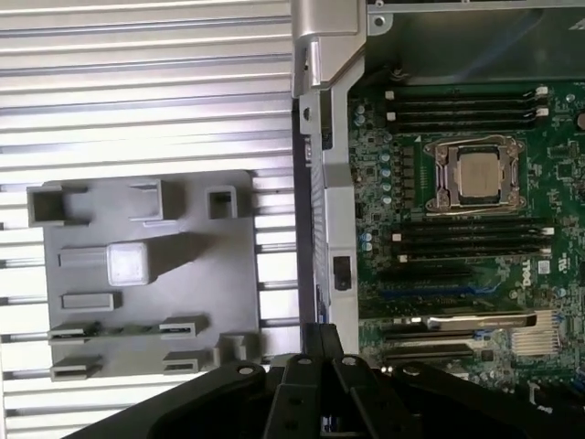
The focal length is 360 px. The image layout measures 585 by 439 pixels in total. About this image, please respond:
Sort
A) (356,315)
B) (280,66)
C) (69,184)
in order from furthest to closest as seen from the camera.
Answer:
(280,66) → (69,184) → (356,315)

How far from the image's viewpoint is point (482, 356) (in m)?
0.360

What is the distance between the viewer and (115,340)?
1.216 feet

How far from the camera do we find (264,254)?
1.243ft

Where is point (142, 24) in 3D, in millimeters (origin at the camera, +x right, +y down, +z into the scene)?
(-159, -211, 377)

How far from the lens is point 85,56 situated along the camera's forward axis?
14.89 inches

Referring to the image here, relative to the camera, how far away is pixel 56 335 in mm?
351

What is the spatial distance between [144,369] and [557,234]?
17.41 inches

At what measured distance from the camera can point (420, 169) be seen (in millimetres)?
357

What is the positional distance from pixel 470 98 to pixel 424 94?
0.148ft

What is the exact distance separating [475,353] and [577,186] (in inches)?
7.72

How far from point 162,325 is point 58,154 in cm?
21.4

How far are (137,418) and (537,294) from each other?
0.399 meters

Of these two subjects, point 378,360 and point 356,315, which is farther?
point 378,360

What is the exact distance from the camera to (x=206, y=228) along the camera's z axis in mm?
371

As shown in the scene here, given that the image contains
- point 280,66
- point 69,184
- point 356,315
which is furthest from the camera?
point 280,66

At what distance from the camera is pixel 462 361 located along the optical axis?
1.184 ft

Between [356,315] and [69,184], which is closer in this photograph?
[356,315]

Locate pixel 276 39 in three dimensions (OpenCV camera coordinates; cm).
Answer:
(-1.6, -19.3, 37.5)

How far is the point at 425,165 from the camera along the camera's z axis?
35.7cm

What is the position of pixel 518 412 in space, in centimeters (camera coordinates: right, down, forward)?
(5.2, 4.3, 8.2)

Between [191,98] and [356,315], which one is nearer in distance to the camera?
[356,315]

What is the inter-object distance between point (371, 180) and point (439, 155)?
7.1 centimetres
